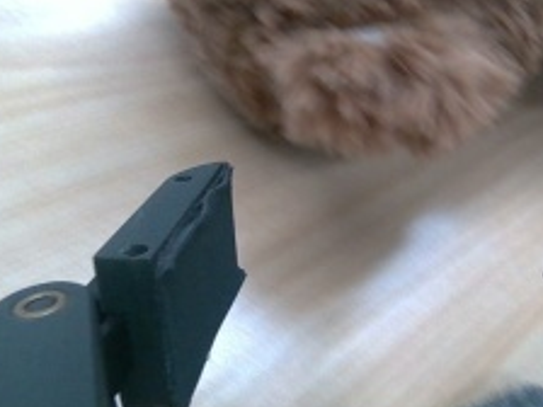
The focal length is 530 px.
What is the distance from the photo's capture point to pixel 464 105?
15.3 centimetres

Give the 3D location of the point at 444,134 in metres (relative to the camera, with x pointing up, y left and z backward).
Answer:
(0.022, -0.054, -0.157)

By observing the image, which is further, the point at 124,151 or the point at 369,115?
the point at 124,151

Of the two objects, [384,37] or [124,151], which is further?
[124,151]

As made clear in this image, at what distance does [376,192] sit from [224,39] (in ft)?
0.26

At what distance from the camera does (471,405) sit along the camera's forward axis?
16.3 cm

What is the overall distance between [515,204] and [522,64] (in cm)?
6.9

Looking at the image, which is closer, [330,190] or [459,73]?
[459,73]

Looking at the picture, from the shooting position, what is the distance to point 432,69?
5.96 inches

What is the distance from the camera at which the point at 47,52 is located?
0.21 m

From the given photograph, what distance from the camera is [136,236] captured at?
3.17 inches

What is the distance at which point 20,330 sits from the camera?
7.1 cm

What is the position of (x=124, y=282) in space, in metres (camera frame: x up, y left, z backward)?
(-0.011, 0.019, -0.075)

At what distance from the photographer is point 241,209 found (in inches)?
7.40

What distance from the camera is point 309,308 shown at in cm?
17.3

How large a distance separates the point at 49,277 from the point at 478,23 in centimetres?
15.1

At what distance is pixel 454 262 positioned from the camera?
0.622ft

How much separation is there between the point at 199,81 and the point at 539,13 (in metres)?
0.13

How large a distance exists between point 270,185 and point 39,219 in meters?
0.07

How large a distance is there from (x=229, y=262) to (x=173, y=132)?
109 millimetres

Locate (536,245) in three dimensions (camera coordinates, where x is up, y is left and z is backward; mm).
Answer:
(-17, -108, -199)
